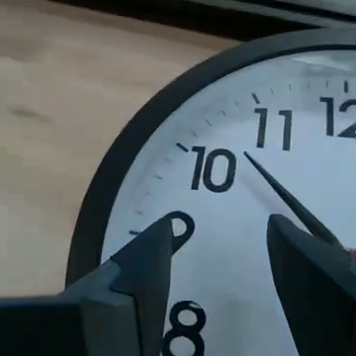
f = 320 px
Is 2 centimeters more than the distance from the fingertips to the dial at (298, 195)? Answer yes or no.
no
